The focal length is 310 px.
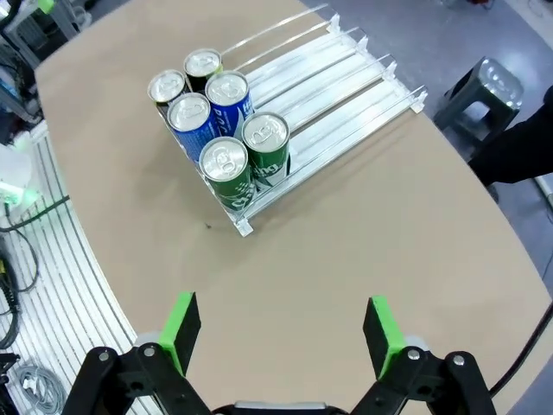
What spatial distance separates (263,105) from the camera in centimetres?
48.6

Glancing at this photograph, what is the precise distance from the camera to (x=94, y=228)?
452 millimetres

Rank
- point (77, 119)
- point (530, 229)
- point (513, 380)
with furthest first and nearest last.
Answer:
point (530, 229), point (77, 119), point (513, 380)

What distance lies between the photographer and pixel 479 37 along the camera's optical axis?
5.343 ft

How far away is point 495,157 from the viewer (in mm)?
914

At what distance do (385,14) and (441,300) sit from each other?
6.460 feet

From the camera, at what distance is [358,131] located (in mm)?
473

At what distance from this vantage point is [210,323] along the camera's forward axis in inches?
16.29

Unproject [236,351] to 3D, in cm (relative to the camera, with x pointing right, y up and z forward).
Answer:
(-5.6, -18.9, 40.3)

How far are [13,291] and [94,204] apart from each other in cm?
39.3

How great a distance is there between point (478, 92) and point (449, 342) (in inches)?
46.88

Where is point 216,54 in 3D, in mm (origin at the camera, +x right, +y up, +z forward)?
(-81, 216, 377)

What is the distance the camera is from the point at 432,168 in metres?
0.459

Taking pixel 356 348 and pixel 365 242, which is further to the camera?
pixel 365 242

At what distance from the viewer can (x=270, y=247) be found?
437 millimetres

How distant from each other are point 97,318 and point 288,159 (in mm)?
501

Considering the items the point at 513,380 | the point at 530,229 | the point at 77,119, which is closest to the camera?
the point at 513,380

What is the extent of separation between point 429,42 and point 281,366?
202.5 cm

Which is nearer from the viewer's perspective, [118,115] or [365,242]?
[365,242]

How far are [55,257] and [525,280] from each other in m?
0.947

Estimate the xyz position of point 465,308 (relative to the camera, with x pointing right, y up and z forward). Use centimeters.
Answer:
(29.1, -14.3, 40.3)

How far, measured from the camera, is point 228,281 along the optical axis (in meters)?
0.428
